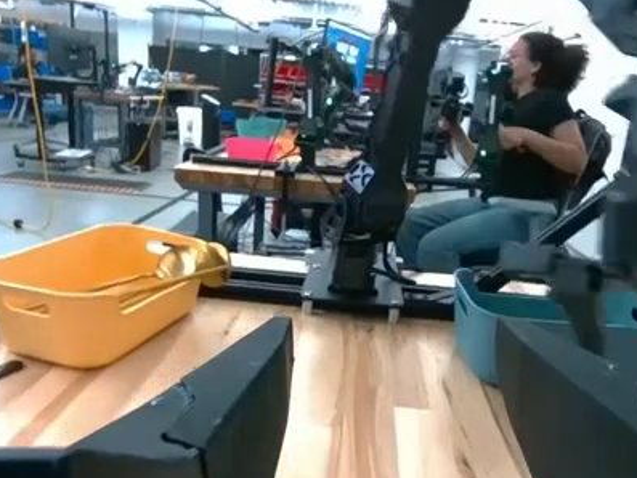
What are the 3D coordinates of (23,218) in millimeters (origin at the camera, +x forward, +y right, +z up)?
(3711, -2032, 137)

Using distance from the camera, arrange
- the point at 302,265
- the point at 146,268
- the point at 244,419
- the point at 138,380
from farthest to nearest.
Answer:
1. the point at 302,265
2. the point at 146,268
3. the point at 138,380
4. the point at 244,419

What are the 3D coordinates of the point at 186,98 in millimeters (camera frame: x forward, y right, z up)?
(5094, -1252, 1344)

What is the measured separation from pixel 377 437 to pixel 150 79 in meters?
5.223

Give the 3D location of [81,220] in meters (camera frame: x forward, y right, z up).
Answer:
(3.723, -1.646, 0.127)

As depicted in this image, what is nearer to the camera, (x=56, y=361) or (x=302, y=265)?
(x=56, y=361)

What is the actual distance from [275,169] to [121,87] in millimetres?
4004

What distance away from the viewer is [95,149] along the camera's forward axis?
5414 mm

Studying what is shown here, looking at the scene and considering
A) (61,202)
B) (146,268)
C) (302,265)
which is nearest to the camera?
(146,268)

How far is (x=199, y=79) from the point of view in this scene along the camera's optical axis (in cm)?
501.6

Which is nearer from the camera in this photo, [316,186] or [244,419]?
[244,419]

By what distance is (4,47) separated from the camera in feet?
16.559

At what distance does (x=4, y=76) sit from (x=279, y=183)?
467.8 cm

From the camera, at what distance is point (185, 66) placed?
4996 mm

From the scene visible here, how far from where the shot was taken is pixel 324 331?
1.961 ft

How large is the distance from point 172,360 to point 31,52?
17.910 feet

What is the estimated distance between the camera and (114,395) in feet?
1.477

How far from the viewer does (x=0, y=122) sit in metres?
5.399

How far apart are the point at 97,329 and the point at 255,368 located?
1.434ft

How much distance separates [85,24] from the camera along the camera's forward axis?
195.67 inches

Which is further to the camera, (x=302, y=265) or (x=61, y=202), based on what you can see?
(x=61, y=202)

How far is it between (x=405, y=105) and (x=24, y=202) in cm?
428.3

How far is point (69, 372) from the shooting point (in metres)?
0.479
